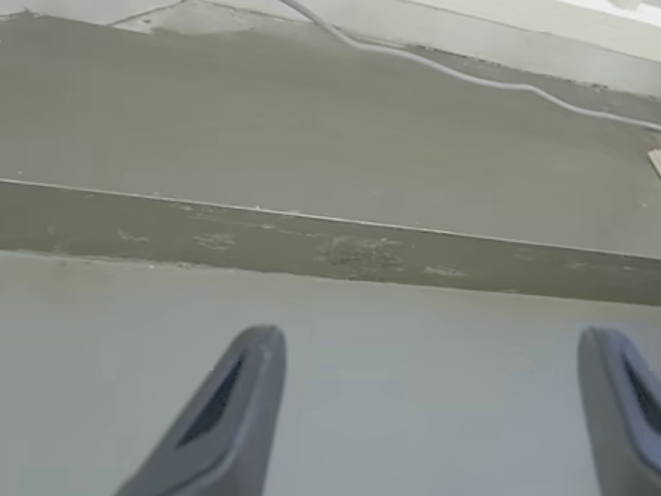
Prompt: Checking: how far is the spot at (493, 466) from my camera right now in cm?
Response: 59.9 centimeters

Prompt: What's the distance between the spot at (121, 139) and the low concrete step seen at (120, 221) in cm?
Response: 7.8 centimeters

Prompt: Depth reading at the spot at (121, 139) in cm?
Response: 66.4 centimeters

Prompt: Guess how far the low concrete step seen at (120, 221) is from the lens. Give it in cm.
Response: 63.3 centimeters

Prompt: Figure out whether the spot at (616, 88) or the spot at (512, 171) is nearer the camera.
Response: the spot at (512, 171)

